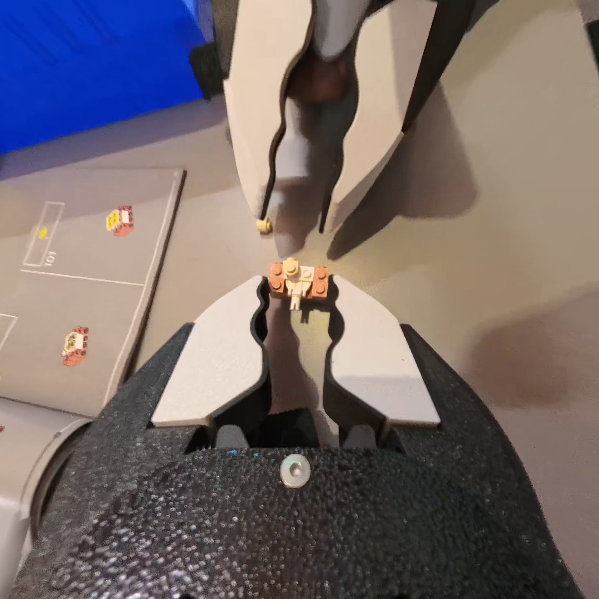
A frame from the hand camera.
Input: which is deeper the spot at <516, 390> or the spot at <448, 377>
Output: The spot at <516, 390>
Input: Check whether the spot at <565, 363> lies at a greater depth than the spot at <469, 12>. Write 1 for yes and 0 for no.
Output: 1
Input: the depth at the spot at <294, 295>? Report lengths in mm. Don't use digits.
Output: One hundred thirty-three millimetres
